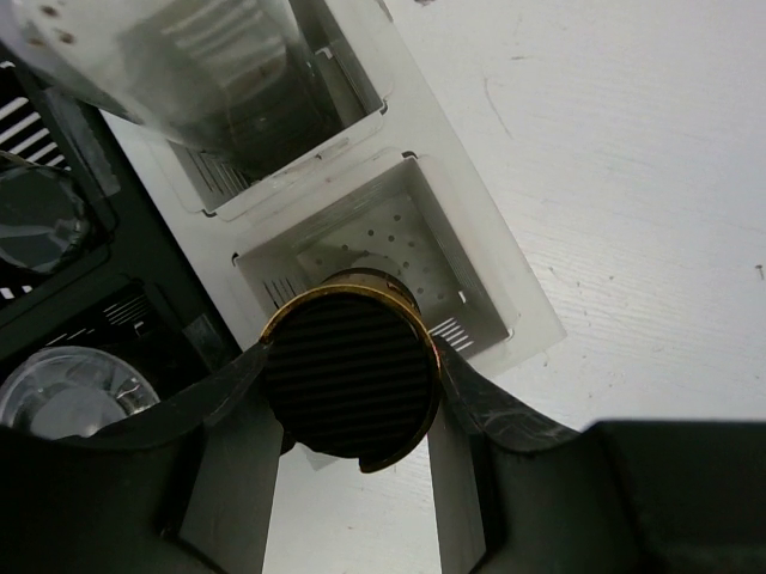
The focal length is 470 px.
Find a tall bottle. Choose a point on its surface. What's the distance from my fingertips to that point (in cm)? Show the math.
Where the fingertips would meet: pixel (357, 344), depth ≈ 14.9 cm
Tall bottle: pixel (347, 377), depth ≈ 12.0 cm
Ahead = object depth - fingertip depth = 12.0 - 14.9 = -2.9 cm
Right of the fingertips ≈ -0.1 cm
Down from the fingertips ≈ 0.5 cm
Straight-line distance = √(ahead² + right² + down²) = √((-2.9)² + (-0.1)² + 0.5²) = 2.9 cm
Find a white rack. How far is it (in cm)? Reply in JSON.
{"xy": [509, 323], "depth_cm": 16.9}
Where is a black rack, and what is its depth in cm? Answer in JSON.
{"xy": [143, 300], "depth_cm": 18.0}
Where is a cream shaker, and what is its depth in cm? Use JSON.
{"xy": [180, 60], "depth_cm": 10.7}
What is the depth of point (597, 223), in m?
0.290
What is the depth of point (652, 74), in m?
0.280
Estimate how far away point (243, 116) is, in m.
0.149
